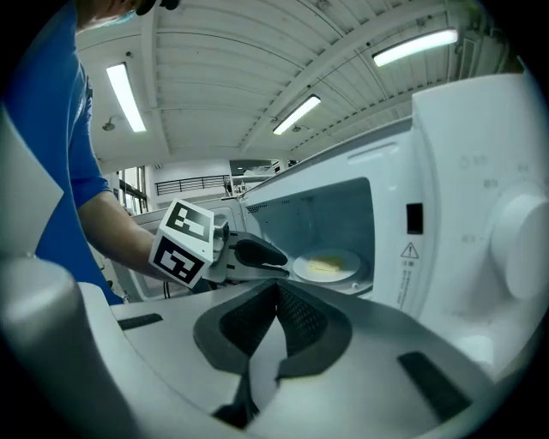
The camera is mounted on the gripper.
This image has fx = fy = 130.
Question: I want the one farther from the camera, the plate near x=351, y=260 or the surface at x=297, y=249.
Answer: surface at x=297, y=249

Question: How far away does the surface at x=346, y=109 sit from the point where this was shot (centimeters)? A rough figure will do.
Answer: 209

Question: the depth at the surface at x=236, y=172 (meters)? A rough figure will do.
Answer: 3.73

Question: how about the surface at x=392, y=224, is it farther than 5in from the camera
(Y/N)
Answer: N

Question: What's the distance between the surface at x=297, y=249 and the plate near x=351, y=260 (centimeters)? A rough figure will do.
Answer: 17

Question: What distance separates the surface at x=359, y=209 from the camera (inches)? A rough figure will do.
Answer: 13

